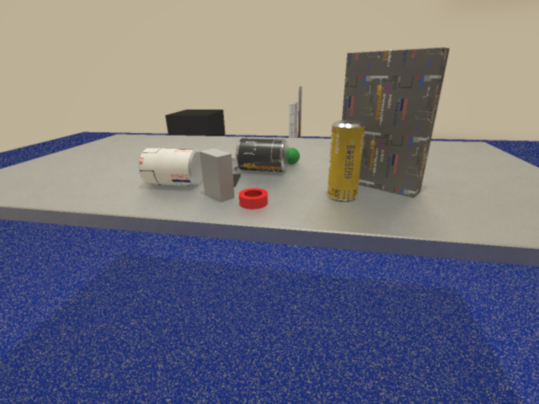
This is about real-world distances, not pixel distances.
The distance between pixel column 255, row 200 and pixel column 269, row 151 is 183mm.
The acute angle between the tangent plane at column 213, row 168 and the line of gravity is 0 deg.
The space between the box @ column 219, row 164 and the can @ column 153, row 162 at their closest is 30mm.
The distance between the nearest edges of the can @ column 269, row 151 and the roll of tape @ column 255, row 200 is 125mm.
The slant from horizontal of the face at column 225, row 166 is 90 deg.
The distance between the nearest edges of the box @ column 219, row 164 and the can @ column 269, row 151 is 102mm.
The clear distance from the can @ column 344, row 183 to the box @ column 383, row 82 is 48mm.
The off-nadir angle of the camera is 66 deg.
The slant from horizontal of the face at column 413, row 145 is 90 deg.
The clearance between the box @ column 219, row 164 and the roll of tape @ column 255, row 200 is 19mm.
